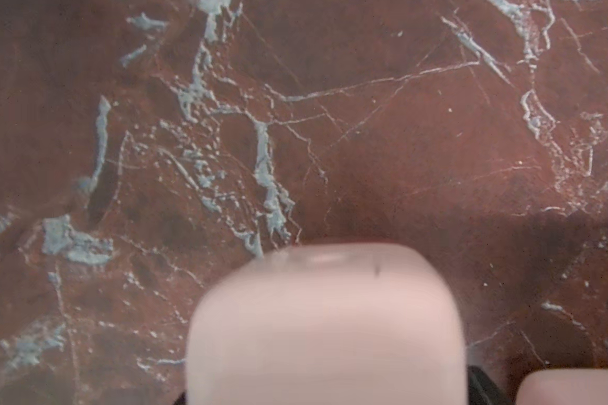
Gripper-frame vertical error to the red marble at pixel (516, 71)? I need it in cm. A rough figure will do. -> up by 6
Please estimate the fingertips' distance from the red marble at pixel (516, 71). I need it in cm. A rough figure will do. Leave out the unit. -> 12
